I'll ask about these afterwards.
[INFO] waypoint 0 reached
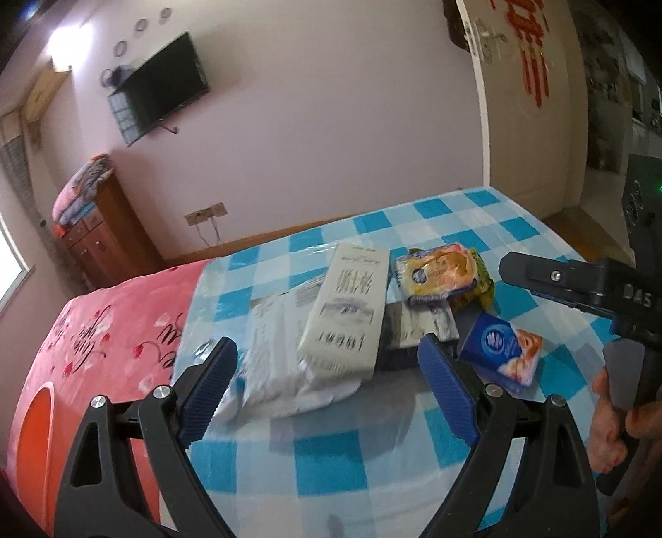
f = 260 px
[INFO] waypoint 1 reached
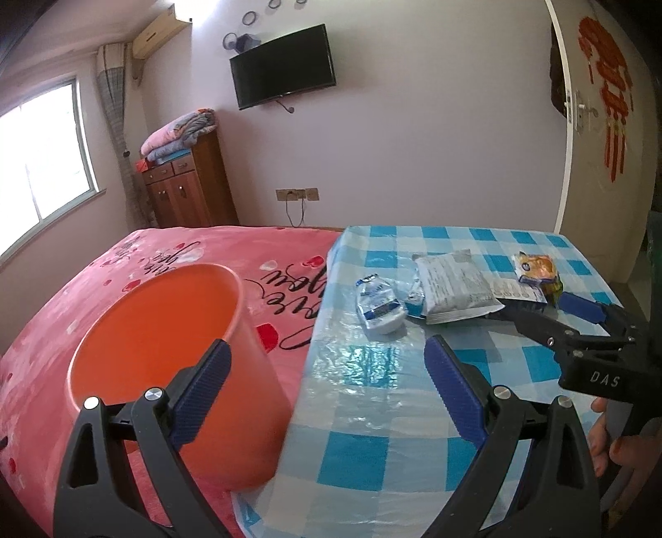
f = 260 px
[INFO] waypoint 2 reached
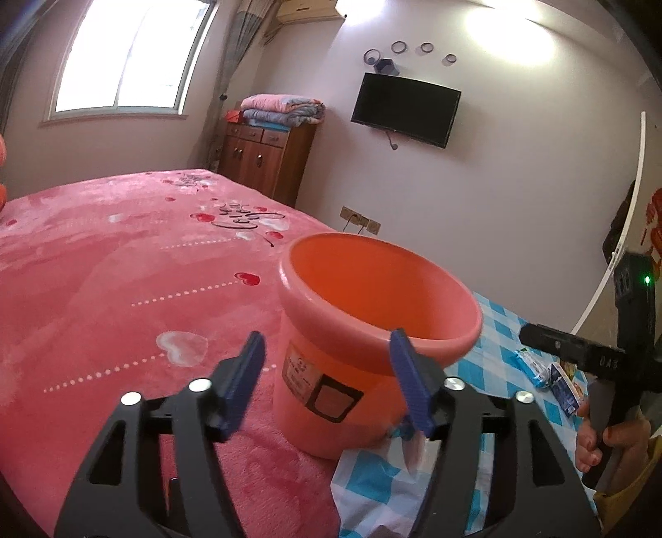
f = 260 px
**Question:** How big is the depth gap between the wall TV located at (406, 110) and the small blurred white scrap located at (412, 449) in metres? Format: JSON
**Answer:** {"value_m": 1.182}

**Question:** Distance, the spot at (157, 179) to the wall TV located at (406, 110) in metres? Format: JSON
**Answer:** {"value_m": 1.581}

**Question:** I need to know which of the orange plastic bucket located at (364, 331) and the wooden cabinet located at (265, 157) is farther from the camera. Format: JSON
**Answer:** {"value": "wooden cabinet"}

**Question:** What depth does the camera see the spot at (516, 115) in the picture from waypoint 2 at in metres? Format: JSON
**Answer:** {"value_m": 1.036}

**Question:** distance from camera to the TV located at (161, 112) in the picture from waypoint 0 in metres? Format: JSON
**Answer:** {"value_m": 1.012}

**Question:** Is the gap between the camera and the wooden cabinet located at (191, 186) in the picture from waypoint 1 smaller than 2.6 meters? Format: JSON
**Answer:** {"value": true}

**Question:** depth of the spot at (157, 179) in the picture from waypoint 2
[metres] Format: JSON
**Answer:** {"value_m": 1.086}

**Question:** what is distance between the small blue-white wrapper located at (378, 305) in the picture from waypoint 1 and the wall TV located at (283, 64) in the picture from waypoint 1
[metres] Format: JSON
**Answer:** {"value_m": 1.584}

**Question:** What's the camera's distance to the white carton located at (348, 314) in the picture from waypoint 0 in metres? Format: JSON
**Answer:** {"value_m": 0.183}

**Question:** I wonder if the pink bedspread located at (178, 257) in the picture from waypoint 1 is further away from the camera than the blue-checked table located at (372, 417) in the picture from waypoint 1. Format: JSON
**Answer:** {"value": true}

